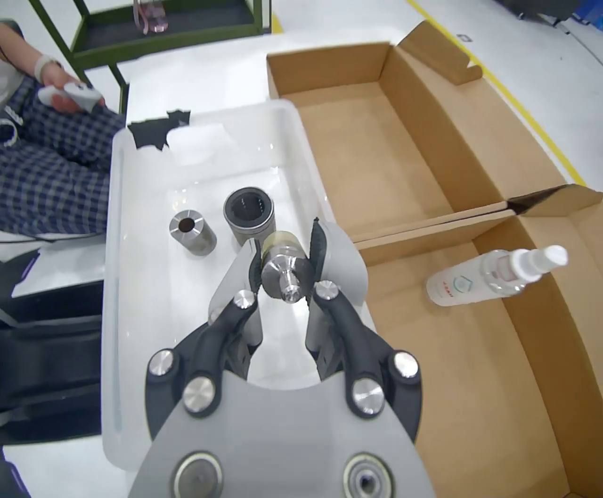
Prompt: Camera distance of the steel cylinder near (193, 232)? (Unit: cm)
Response: 24.0 centimeters.

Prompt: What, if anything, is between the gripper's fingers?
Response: A shiny metal cylindrical part is between the gripper's fingers.

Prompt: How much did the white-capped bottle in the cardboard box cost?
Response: The photo can't show what the bottle cost, so I can't tell.

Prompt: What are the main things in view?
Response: Metal cylinders, a white tray, cardboard boxes, bottles, a cart, a gripper and a seated person.

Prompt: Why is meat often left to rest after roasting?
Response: Resting helps the meat hold on to its juices when it is sliced.

